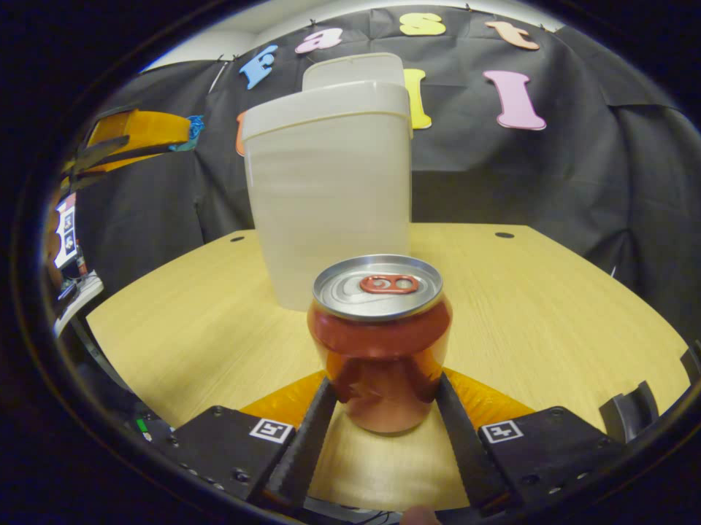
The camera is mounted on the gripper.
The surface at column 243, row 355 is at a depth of 22.7 cm.
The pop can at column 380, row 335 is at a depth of 8.1 cm.
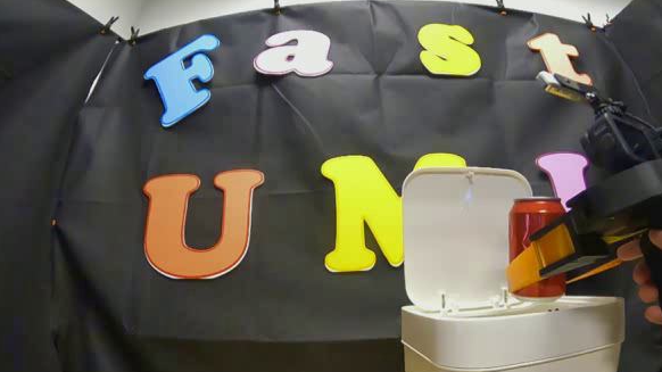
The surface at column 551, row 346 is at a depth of 19.9 cm.
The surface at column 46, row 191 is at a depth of 69.7 cm.
